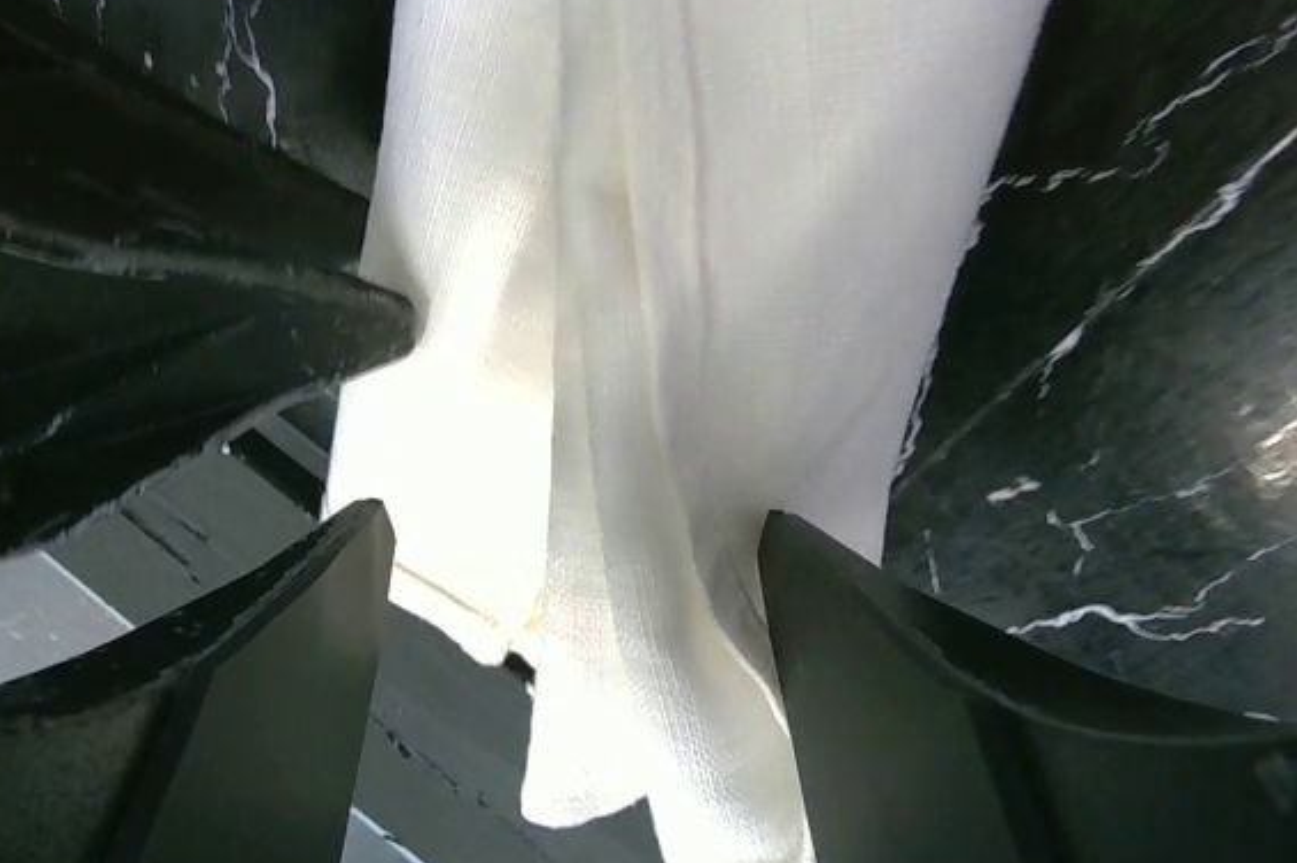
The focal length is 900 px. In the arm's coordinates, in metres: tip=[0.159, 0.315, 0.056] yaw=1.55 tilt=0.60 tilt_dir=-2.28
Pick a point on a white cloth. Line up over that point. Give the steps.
White cloth: at (701, 88)
Spot straight below the gripper: (570, 525)
Offset right in the image ≈ 0.014 m
Offset up in the image ≈ 0.068 m
Image right, in the arm's axes = (cos(yaw), sin(yaw)) = (cos(1.55), sin(1.55)) = (0.021, 1.000)
Image up, in the arm's axes = (-sin(yaw), cos(yaw)) = (-1.000, 0.021)
Move = offset right × image right + offset up × image up = 0.014 × (0.021, 1.000) + 0.068 × (-1.000, 0.021) = (-0.068, 0.015) m
Goal = tip + move = (0.159, 0.315) + (-0.068, 0.015) = (0.091, 0.330) m
Length of the move = √((-0.068)² + 0.015²) = 0.070 m
Lined up to begin with (within 0.02 m)? 0.070 ≥ 0.02, so no
